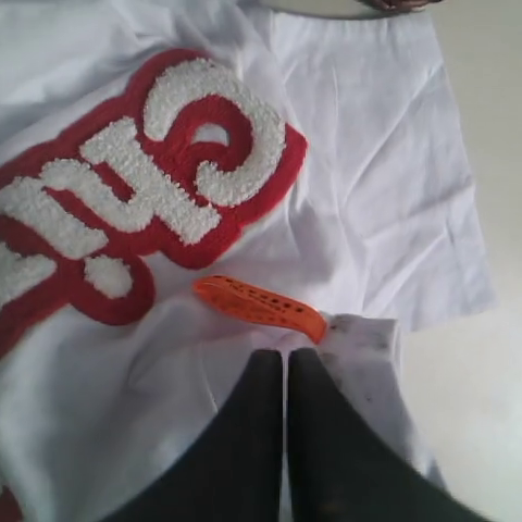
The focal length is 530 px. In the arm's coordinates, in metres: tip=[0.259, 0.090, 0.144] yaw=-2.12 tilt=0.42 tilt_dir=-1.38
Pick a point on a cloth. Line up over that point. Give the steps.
Cloth: at (90, 407)
Spot straight below the gripper: (208, 310)
Error right in the picture ≈ -0.041 m
Error up in the picture ≈ -0.032 m
Picture right, in the arm's axes = (cos(yaw), sin(yaw)) = (cos(-2.12), sin(-2.12)) = (-0.522, -0.853)
Picture up, in the arm's axes = (-sin(yaw), cos(yaw)) = (0.853, -0.522)
Move = error right · picture right + error up · picture up = -0.041 · (-0.522, -0.853) + (-0.032) · (0.853, -0.522) = (-0.006, 0.052) m
New position = tip + move = (0.259, 0.090) + (-0.006, 0.052) = (0.253, 0.142) m
Distance to move = √((-0.006)² + 0.052²) = 0.052 m
Lined up before moving (within 0.02 m)? 0.052 ≥ 0.02, so no
